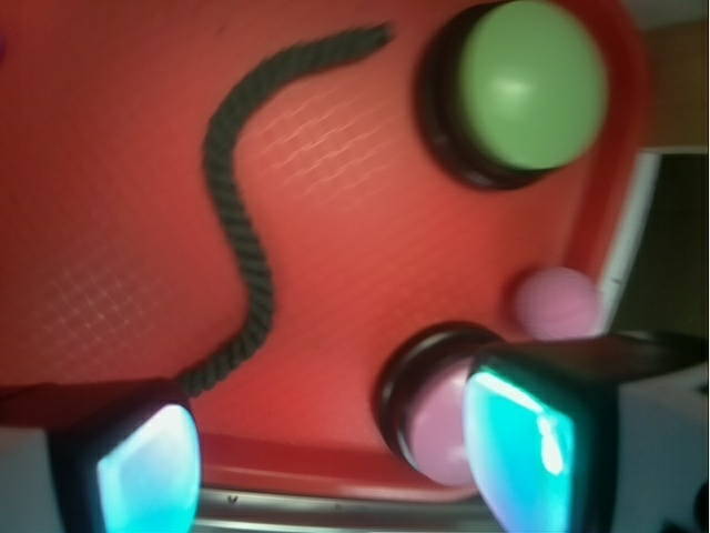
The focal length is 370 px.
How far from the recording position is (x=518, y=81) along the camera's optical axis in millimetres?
146

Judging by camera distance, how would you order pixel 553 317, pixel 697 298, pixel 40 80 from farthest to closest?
1. pixel 697 298
2. pixel 553 317
3. pixel 40 80

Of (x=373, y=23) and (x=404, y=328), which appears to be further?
(x=404, y=328)

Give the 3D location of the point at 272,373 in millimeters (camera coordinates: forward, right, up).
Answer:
(185, -33, -52)

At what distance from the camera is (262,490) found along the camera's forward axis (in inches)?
7.36

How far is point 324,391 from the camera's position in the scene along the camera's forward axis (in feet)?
0.635

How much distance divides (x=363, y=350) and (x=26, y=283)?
162 mm

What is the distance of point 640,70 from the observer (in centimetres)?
18.1

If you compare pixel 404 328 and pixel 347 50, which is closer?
pixel 347 50

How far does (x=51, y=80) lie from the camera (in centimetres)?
14.1

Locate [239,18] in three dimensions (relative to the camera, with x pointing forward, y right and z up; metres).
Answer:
(0.151, -0.042, 0.109)

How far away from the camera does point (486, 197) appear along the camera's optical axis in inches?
7.47

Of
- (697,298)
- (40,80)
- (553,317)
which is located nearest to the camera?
(40,80)

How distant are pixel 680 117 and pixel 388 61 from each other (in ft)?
0.502

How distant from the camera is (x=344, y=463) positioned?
199mm

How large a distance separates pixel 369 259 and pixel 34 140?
158 mm

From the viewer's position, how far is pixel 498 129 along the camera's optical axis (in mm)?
150

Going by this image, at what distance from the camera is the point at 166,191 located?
0.159 metres

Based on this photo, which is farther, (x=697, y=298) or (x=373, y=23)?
(x=697, y=298)

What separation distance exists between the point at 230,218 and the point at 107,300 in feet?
0.222

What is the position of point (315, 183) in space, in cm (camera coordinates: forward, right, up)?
(17.1, -1.0, 4.1)

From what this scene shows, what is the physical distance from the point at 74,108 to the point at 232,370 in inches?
5.31

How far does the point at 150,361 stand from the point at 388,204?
0.138 m
